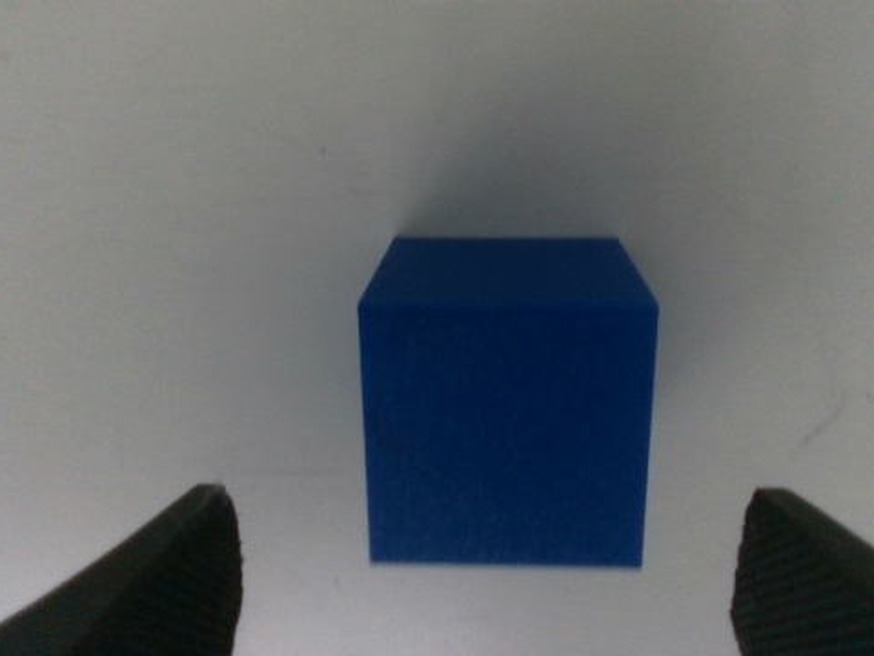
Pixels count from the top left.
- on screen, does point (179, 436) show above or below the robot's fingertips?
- above
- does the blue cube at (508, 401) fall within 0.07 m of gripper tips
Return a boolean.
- true
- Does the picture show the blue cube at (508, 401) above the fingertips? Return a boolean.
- true
